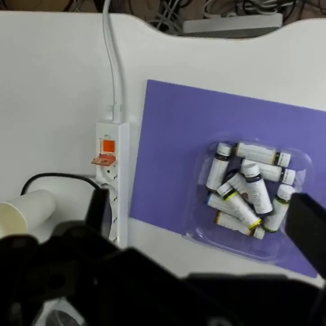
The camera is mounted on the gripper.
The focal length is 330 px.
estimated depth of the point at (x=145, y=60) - 53.8 centimetres.
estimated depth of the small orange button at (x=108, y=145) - 56.1 centimetres.
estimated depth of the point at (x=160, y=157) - 57.7 centimetres.
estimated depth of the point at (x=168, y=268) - 63.7 centimetres.
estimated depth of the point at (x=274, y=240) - 54.6 centimetres.
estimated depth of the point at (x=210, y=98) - 52.0 centimetres.
